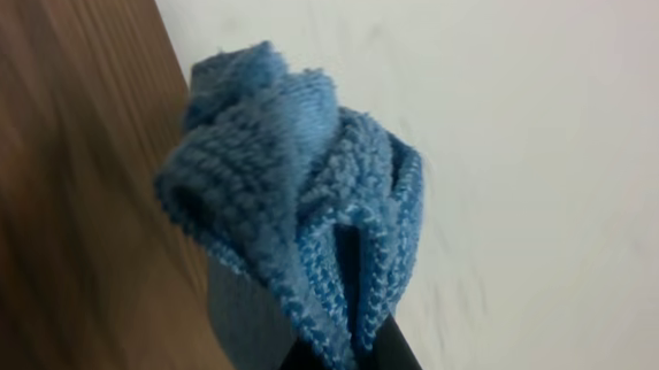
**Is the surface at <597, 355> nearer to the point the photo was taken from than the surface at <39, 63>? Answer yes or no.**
no

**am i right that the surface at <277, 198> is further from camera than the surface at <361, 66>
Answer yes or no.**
no

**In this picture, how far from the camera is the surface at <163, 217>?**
0.257 meters

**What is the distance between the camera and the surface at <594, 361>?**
0.309 meters

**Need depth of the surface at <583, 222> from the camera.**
0.271 meters

